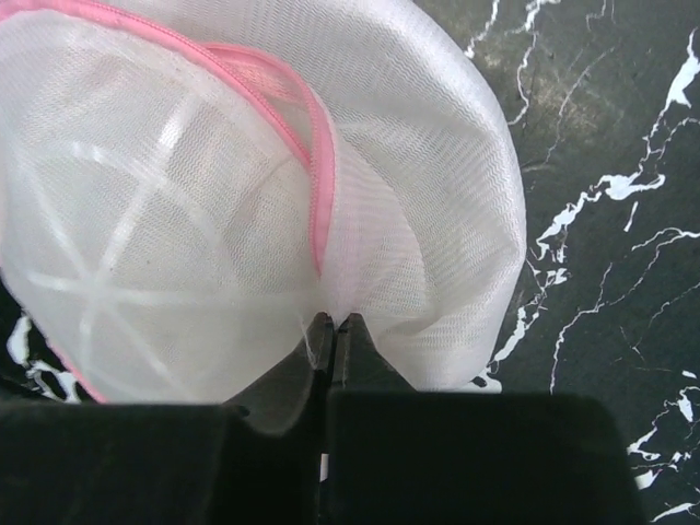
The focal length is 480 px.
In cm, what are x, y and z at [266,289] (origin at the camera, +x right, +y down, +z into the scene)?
(-2.6, 0.8, 14.8)

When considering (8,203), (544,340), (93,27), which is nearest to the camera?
(93,27)

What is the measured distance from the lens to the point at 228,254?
145 millimetres

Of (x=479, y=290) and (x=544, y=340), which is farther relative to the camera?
(x=544, y=340)

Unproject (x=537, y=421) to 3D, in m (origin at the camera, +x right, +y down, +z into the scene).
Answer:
(0.013, 0.011, 0.032)

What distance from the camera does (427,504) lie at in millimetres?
29

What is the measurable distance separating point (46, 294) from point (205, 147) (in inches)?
3.08

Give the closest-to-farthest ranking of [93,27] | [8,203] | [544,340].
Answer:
[93,27]
[8,203]
[544,340]

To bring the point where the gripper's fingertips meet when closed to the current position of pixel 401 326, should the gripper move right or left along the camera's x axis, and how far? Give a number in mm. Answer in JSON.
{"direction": "right", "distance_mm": 21}

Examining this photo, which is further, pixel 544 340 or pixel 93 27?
pixel 544 340

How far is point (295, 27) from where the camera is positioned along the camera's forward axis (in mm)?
152

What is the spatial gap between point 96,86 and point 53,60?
14 mm

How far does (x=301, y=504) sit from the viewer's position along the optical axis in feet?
0.203

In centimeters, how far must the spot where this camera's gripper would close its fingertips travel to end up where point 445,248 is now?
4.5

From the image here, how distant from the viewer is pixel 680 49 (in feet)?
0.503

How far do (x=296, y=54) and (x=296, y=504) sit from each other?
0.137 m

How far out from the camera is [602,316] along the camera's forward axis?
0.185m

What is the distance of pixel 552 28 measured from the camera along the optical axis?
15.6 centimetres

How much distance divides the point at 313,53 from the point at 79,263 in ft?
0.330

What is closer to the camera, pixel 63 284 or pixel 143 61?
pixel 143 61

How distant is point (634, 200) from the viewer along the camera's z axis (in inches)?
6.69

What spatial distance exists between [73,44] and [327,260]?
0.094m

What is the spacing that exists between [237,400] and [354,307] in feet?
0.261

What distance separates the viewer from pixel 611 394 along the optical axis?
19.5cm

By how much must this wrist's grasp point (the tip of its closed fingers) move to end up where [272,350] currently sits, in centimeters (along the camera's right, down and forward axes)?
(-2.2, 1.0, 0.7)

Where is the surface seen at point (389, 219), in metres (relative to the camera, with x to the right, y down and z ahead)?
(0.013, -0.014, 0.158)

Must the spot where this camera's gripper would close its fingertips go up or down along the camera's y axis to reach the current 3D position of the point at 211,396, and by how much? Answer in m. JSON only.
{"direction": "down", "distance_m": 0.027}
